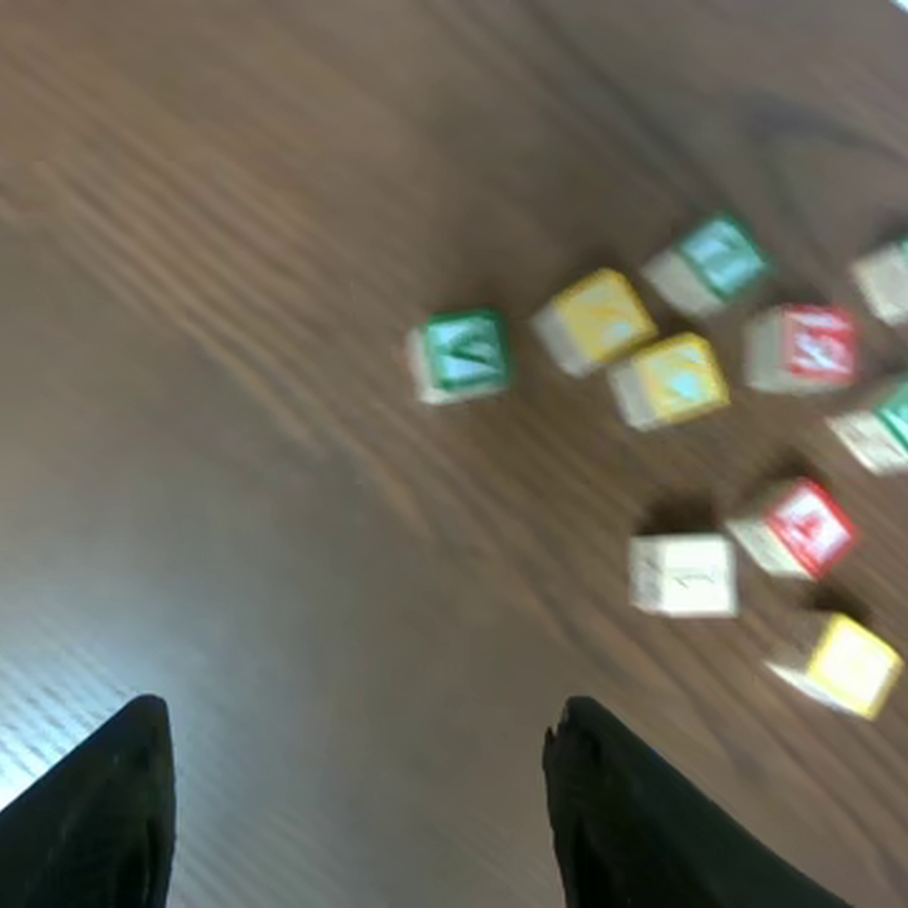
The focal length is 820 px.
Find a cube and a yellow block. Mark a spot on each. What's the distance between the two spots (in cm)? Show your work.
Cube: pixel (710, 268), depth ≈ 34.2 cm
Yellow block: pixel (677, 366), depth ≈ 33.7 cm
Difference across the image ≈ 4.5 cm
Depth difference = 34.2 − 33.7 = 0.5 cm
Straight-line distance = √(difference across the image² + depth difference²) = √(4.5² + 0.5²) = 4.5 cm
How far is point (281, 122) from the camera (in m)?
0.366
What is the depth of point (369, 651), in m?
0.345
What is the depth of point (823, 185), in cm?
38.5
